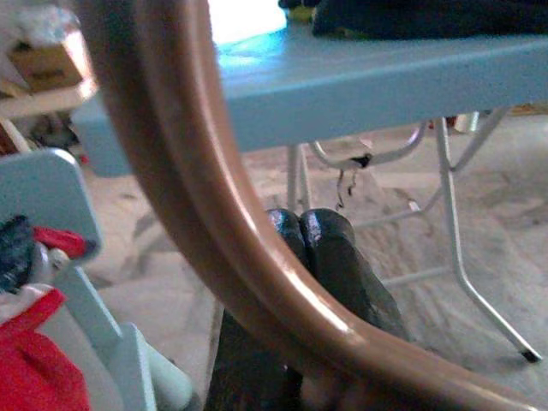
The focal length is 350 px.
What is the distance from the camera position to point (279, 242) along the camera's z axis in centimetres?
6.2

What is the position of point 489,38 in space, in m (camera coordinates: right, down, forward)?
(0.153, -0.120, 0.249)

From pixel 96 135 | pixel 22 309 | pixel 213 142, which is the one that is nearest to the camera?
pixel 213 142

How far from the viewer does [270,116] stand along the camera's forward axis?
22.5 cm

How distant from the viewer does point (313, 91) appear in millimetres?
221

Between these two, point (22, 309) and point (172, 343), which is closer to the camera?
point (22, 309)

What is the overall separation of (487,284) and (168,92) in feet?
3.608

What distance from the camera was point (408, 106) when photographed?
9.28 inches

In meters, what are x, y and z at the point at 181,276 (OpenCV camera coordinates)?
(-0.312, 0.231, 1.127)

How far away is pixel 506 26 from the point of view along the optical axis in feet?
0.832

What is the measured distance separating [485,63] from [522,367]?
820 mm

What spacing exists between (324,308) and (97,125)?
0.199 meters

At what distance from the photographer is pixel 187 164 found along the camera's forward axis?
5.3 cm

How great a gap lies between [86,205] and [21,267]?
176mm

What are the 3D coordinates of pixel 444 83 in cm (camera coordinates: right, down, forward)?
(11.1, -8.1, 23.0)

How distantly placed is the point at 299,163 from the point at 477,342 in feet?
2.012

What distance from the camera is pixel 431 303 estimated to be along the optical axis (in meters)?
0.924

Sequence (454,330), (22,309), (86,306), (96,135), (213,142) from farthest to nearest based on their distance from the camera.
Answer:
(454,330) → (86,306) → (22,309) → (96,135) → (213,142)

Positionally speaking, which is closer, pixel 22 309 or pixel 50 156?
pixel 22 309

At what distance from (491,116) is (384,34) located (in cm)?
49.8

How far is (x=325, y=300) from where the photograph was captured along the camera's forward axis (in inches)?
2.53

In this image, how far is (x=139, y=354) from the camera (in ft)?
1.947

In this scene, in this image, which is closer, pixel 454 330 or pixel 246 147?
pixel 246 147
